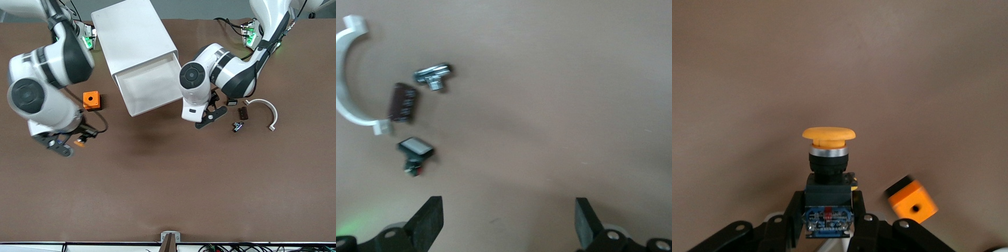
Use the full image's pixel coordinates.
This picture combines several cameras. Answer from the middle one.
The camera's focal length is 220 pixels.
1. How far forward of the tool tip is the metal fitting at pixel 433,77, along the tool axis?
About 19.0 centimeters.
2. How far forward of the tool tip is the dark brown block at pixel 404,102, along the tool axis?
About 20.4 centimeters.
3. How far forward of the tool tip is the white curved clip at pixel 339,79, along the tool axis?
About 25.2 centimeters.
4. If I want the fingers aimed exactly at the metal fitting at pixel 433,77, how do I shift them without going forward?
Left 12.7 centimeters, up 12.0 centimeters.
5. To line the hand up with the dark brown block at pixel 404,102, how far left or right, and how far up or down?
Left 18.2 centimeters, up 8.1 centimeters.
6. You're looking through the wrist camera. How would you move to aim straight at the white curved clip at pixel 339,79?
Left 32.4 centimeters, up 12.4 centimeters.
